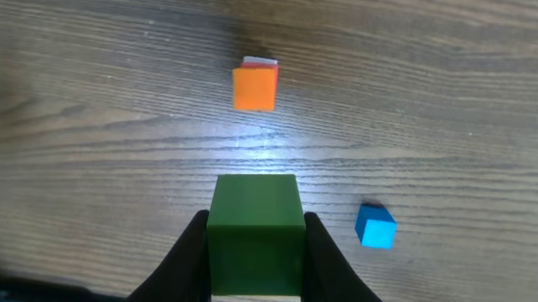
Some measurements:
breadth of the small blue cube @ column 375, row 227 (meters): 0.033
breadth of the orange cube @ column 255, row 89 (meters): 0.030
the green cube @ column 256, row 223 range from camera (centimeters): 8.7
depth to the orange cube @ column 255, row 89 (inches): 8.8
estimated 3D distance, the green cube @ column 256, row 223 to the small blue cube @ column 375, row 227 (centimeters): 21.7
